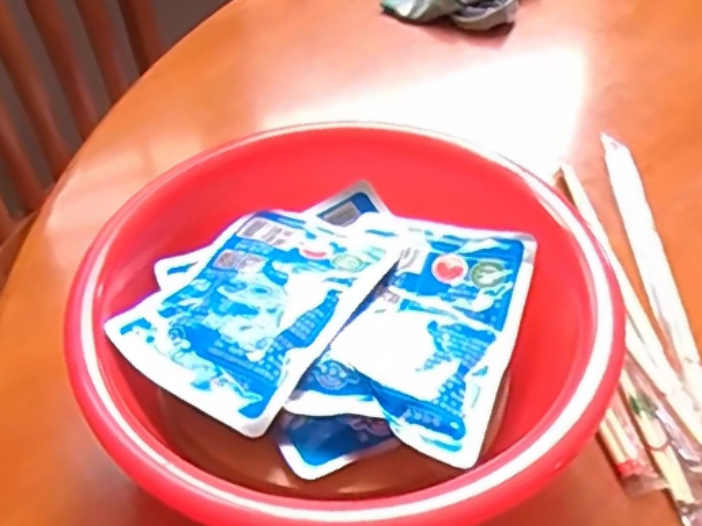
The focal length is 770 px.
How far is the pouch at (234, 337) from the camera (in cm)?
36.4
